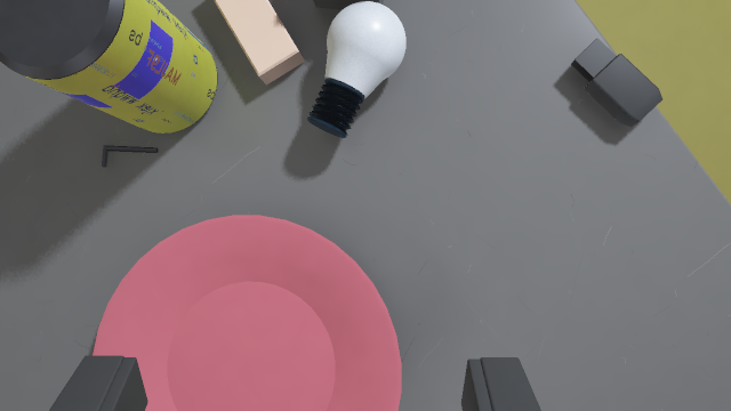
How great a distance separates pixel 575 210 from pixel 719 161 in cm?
75.5

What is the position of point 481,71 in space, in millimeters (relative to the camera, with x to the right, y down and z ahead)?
(70, -81, 349)

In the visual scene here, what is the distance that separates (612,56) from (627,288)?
0.431ft

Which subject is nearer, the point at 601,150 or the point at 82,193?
the point at 601,150

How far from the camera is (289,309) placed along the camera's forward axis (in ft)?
1.13

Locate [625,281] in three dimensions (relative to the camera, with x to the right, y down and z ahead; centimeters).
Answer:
(14.8, 4.3, 33.1)

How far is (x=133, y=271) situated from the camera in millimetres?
340

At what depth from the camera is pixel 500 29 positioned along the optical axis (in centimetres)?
35.0

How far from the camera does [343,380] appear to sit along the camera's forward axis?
1.101ft

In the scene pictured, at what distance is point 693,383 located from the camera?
0.32 metres

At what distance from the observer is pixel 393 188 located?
1.142ft

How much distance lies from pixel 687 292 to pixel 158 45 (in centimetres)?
31.2

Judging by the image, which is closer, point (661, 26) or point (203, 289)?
point (203, 289)

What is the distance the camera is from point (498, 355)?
334 mm

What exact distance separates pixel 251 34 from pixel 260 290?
15.2 cm

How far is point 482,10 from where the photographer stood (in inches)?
13.85

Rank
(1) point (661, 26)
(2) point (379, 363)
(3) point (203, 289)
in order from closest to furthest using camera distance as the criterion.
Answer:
1. (2) point (379, 363)
2. (3) point (203, 289)
3. (1) point (661, 26)
